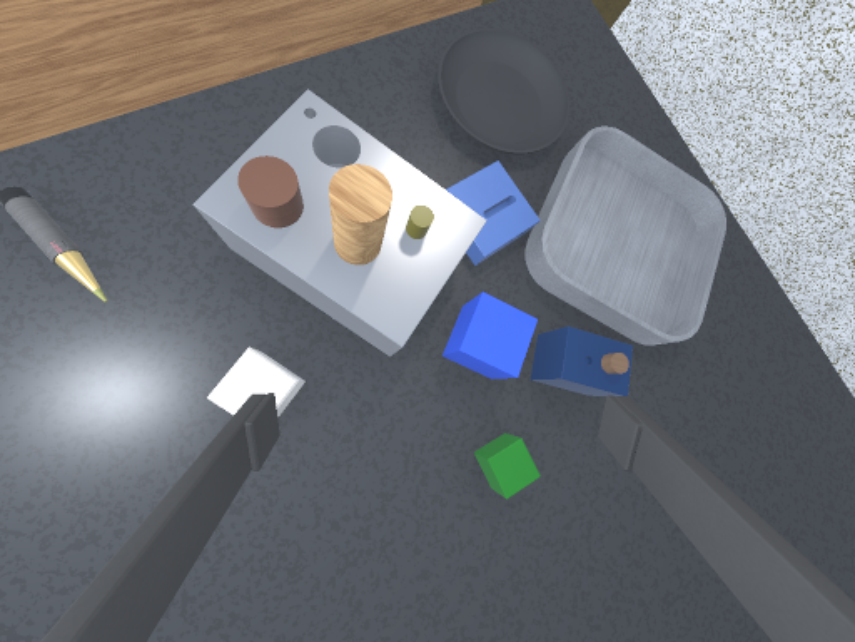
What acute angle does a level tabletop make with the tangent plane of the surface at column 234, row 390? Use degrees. 0°
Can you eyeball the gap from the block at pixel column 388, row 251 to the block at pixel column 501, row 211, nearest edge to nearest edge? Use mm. 9 mm
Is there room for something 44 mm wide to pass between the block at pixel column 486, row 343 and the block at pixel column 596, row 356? no
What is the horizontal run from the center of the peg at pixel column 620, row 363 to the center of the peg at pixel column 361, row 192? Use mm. 218 mm
